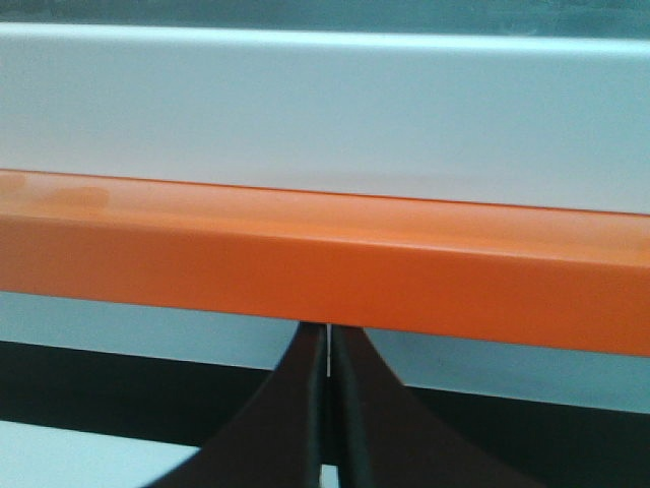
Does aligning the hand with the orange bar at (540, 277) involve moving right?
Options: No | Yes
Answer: Yes
